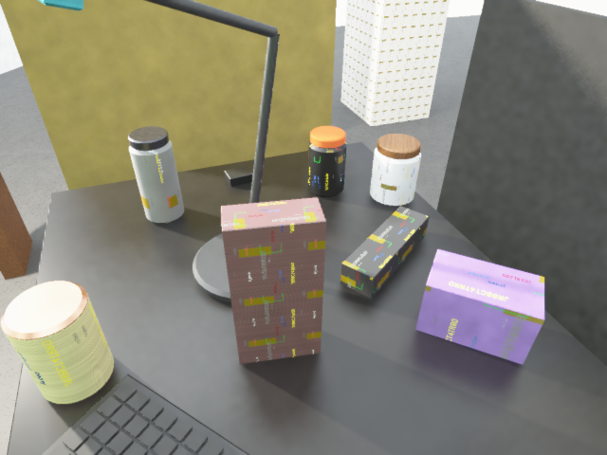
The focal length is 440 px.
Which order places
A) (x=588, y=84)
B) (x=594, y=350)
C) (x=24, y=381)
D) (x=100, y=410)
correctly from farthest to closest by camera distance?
(x=594, y=350), (x=588, y=84), (x=24, y=381), (x=100, y=410)

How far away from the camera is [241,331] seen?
45.7cm

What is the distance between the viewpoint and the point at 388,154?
693 mm

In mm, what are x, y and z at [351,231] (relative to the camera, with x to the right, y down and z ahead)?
(76, 7, 689)

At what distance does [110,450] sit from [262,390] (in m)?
0.151

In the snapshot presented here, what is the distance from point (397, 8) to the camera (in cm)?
237.8

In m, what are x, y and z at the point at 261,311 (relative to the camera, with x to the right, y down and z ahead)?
(-0.043, 0.085, 0.444)

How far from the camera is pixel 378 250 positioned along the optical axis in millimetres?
592

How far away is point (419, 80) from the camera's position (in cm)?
268.5

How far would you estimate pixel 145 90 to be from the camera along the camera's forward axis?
0.916m

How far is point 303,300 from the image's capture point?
44.6cm

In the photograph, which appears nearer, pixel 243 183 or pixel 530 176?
pixel 243 183

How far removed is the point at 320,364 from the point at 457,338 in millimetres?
164

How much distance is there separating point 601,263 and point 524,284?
0.374m

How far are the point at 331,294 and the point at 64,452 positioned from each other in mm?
333

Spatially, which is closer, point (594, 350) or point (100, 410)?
point (100, 410)

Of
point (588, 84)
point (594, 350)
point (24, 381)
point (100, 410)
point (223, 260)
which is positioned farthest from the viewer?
point (594, 350)

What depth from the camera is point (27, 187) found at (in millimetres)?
2150

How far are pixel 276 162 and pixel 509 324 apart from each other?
0.543 metres

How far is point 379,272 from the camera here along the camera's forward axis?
1.835 ft

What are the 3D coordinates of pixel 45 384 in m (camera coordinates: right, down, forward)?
(-0.252, 0.153, 0.425)

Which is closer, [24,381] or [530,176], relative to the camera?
[24,381]

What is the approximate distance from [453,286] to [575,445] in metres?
0.183
